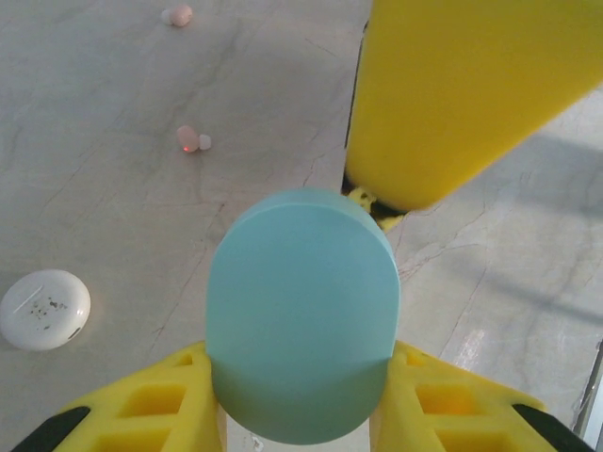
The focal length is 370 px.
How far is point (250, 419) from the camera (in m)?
0.080
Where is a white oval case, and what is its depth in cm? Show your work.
Position in the image: (44, 309)
Edge pixels: (45, 269), (45, 349)
Size in the image = 349 - 269 = 80 px
Actual size: about 4.9 cm
Depth = focal length * actual size / size in the image = 370 * 4.9 / 80 = 22.7 cm
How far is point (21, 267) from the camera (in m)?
0.247
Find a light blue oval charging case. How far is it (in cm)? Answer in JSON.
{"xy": [301, 320], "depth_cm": 7.4}
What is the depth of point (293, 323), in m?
0.074
